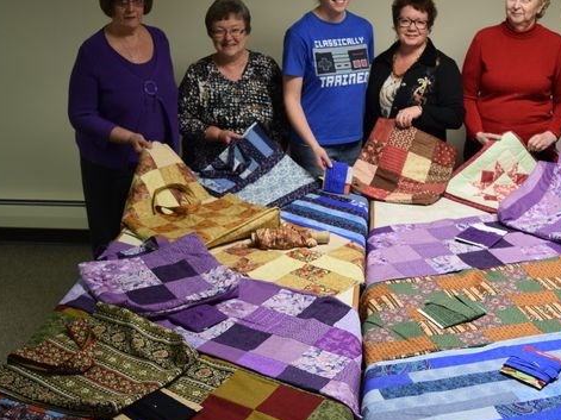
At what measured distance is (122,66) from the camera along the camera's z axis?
2.79m

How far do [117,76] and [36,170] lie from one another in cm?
158

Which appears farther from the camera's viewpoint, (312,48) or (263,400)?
(312,48)

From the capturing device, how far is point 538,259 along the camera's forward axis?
2.36m

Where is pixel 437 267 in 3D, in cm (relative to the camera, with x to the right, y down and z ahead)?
(51, 19, 235)

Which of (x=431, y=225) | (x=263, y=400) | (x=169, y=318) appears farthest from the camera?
(x=431, y=225)

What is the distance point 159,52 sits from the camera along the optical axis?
288cm

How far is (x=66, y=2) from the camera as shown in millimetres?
3831

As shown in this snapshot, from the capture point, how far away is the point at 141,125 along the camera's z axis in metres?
2.85

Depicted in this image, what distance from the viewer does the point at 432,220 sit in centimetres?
274

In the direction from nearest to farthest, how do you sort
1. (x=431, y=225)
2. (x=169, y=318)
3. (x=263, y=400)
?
(x=263, y=400)
(x=169, y=318)
(x=431, y=225)

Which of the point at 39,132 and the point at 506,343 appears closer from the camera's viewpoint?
the point at 506,343

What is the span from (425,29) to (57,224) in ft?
7.81

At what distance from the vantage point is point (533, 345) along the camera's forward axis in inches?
73.4

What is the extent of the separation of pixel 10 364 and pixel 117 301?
336 millimetres

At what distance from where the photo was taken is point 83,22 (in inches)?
152

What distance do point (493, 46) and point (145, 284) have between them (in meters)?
1.73

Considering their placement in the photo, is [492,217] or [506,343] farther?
[492,217]

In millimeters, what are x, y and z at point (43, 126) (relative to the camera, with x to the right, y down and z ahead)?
(-1256, -441, 4076)

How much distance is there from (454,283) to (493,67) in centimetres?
115

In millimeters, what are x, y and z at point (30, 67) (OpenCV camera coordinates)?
(-1284, -735, 3969)

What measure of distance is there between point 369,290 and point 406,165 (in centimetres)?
90

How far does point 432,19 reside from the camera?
9.52ft
